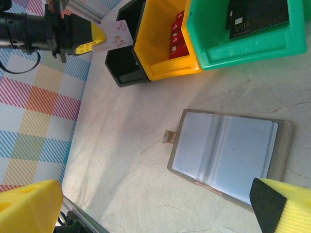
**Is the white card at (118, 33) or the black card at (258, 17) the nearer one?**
The black card

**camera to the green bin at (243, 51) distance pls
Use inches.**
8.9 in

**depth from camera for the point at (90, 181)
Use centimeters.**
51.4 cm

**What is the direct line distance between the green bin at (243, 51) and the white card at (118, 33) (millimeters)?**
252 mm

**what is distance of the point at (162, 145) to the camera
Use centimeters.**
34.2 cm

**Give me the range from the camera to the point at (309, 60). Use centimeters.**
20.5 cm

